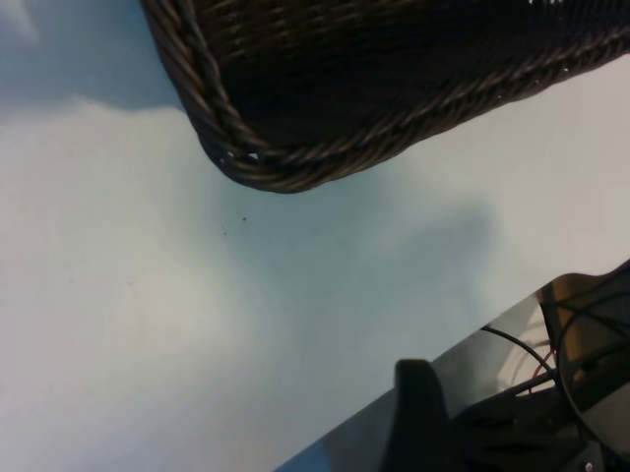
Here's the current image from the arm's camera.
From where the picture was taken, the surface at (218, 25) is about 16.5 cm away.
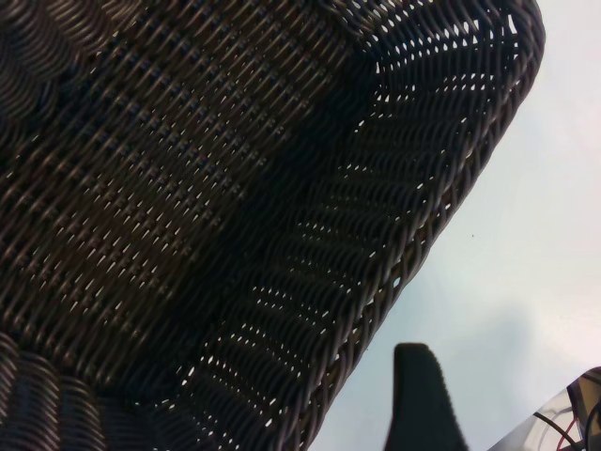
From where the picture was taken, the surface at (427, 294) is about 25.5 cm away.
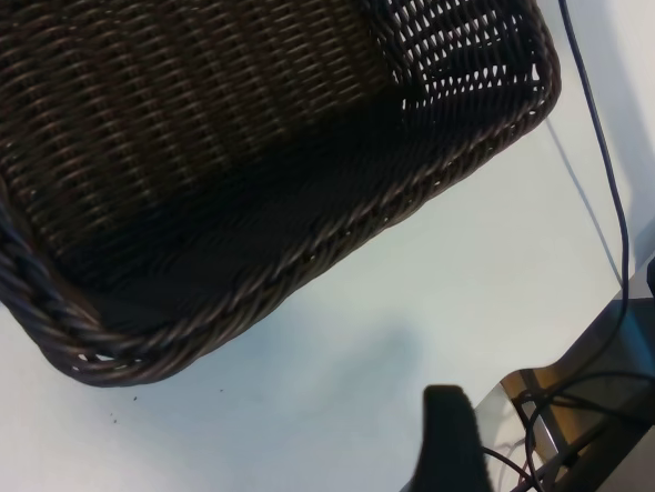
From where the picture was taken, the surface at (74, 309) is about 13.4 cm away.
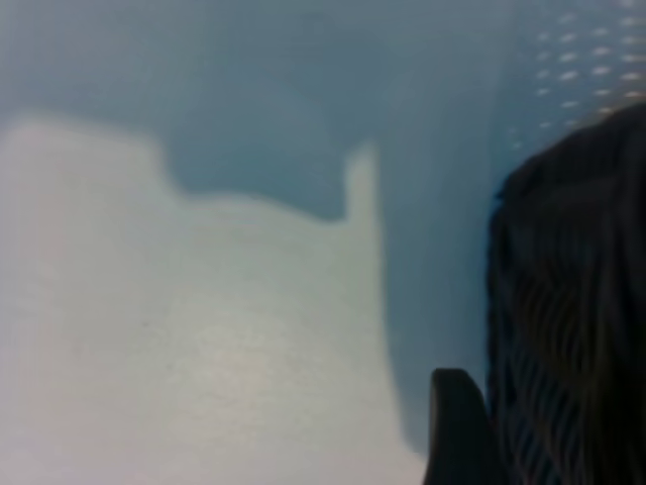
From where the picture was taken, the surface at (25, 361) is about 15.2 cm away.
